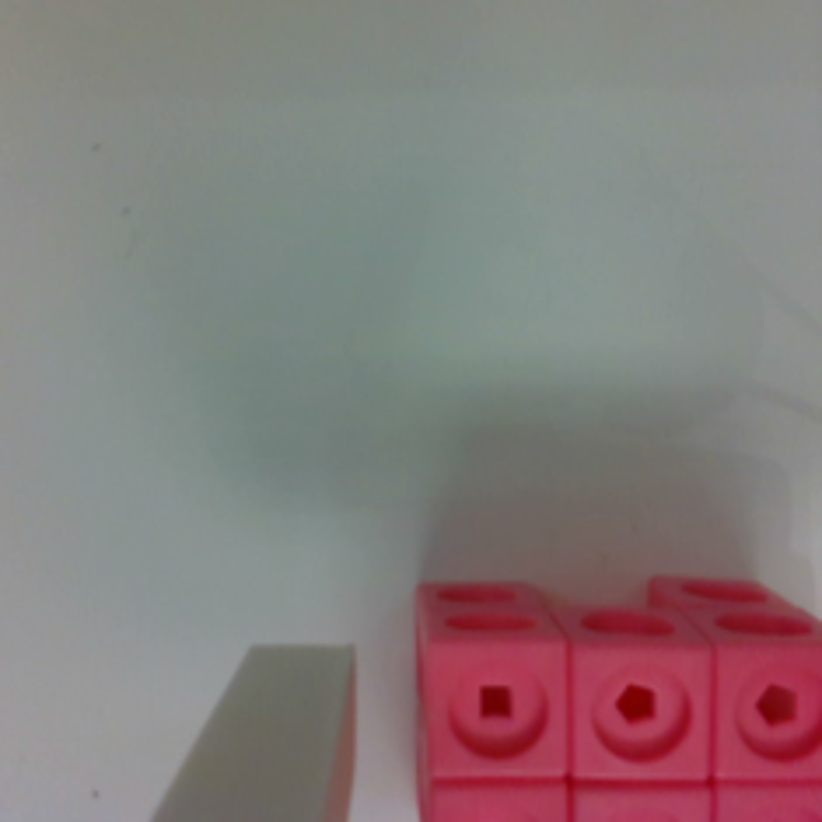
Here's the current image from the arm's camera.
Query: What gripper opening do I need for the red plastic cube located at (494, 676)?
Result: approximately 1.9 cm
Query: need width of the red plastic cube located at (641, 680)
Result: approximately 1.9 cm
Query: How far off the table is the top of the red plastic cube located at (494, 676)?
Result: approximately 3.8 cm
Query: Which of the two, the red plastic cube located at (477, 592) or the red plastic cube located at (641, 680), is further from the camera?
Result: the red plastic cube located at (477, 592)
